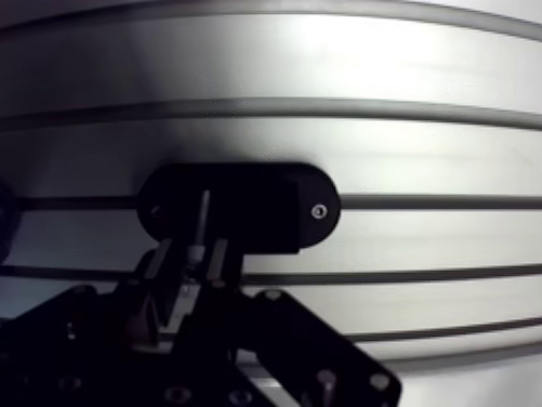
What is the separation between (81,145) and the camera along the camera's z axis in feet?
0.66

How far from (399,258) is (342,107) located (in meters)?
0.09

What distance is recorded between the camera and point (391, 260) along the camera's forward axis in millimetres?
231

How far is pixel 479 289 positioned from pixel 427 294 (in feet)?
0.12

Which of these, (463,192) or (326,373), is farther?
(463,192)

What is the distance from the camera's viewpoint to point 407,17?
0.18 m

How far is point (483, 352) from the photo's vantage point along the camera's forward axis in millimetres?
269

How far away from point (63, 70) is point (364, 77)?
14.8cm

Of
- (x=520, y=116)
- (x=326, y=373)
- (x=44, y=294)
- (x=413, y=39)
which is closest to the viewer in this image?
(x=326, y=373)

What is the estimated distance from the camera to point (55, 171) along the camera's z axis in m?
0.21

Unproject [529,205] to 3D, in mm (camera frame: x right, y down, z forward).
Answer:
(158, 0, 219)

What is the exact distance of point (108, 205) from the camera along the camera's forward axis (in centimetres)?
22.0

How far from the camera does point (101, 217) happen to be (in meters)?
0.22

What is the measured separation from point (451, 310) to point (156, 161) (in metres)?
0.20

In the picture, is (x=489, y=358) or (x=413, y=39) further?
(x=489, y=358)

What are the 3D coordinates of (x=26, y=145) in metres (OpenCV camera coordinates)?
(-0.135, -0.033, 0.199)

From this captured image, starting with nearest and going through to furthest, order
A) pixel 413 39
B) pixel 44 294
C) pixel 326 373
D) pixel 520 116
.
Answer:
pixel 326 373 → pixel 413 39 → pixel 520 116 → pixel 44 294

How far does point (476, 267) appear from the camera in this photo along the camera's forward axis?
0.24 metres

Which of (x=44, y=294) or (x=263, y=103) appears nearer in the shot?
(x=263, y=103)

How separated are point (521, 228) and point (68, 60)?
0.27 meters

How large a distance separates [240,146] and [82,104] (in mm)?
84

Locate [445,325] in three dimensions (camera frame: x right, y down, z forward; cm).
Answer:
(11.8, 8.2, 25.4)

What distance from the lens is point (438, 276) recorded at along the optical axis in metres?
0.24
